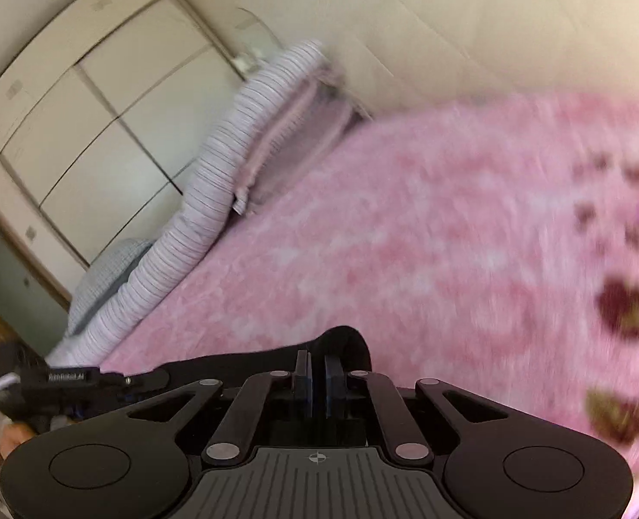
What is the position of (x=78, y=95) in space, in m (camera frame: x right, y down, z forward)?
(-1.664, -1.190, 1.571)

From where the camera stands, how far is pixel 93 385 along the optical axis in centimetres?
20.8

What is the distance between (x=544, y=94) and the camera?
1.131ft

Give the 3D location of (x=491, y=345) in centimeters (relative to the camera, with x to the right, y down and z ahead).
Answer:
(11.2, 5.3, 18.3)

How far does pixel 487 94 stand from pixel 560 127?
0.21m

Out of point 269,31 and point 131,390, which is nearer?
point 131,390

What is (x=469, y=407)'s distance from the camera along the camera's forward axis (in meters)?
0.07

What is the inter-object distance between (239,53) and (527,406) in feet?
7.00

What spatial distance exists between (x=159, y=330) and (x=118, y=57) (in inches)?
83.29

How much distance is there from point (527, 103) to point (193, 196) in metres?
0.72

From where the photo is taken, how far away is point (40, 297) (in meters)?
2.60

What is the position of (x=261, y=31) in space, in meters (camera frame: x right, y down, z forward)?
(-0.282, -1.141, 1.301)

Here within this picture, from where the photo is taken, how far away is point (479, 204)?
293 millimetres

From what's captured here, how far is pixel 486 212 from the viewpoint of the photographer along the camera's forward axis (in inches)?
10.93

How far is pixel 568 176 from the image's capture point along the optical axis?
0.751ft

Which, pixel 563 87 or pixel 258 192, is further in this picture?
pixel 258 192

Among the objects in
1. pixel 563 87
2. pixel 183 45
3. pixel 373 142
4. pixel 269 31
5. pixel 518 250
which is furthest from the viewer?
pixel 183 45

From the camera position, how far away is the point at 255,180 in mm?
804

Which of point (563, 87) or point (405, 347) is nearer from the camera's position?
point (405, 347)

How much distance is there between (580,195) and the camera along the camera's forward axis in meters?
0.20

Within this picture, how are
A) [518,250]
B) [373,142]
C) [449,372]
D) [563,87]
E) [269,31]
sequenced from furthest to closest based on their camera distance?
[269,31]
[373,142]
[563,87]
[518,250]
[449,372]

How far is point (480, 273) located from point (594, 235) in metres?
0.10

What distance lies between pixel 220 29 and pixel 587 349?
2256 mm
